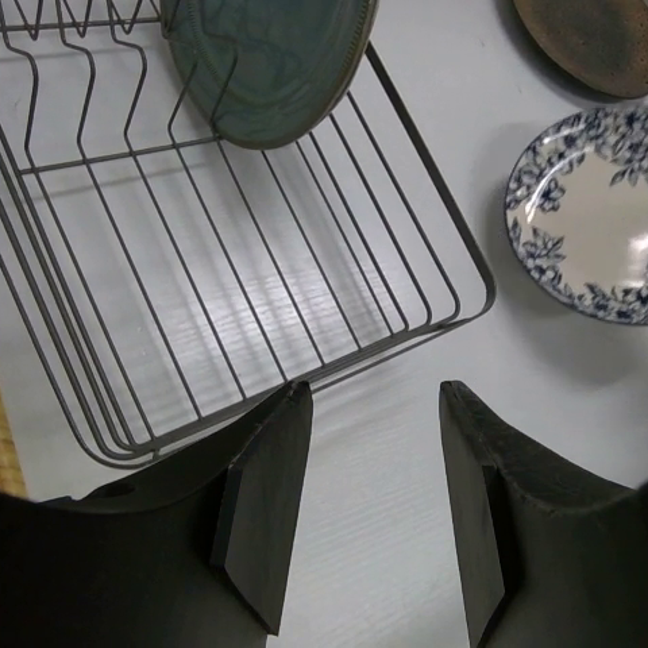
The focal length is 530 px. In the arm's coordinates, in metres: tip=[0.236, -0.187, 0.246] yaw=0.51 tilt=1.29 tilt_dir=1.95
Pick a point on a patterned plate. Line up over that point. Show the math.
Patterned plate: pixel (629, 213)
Spot straight below the gripper: (249, 475)
Gap right in the image ~ 0.305 m
Gap up in the image ~ 0.232 m
Image right, in the arm's axes = (cos(yaw), sin(yaw)) = (cos(0.51), sin(0.51)) = (0.873, 0.488)
Image up, in the arm's axes = (-sin(yaw), cos(yaw)) = (-0.488, 0.873)
Move = gap right * image right + gap up * image up = 0.305 * (0.873, 0.488) + 0.232 * (-0.488, 0.873) = (0.153, 0.351) m
Target = tip + move = (0.236, -0.187) + (0.153, 0.351) = (0.389, 0.164) m
Distance to move = sqrt(0.153**2 + 0.351**2) = 0.383 m
Lined up to begin with (within 0.02 m)? 0.383 >= 0.02, so no
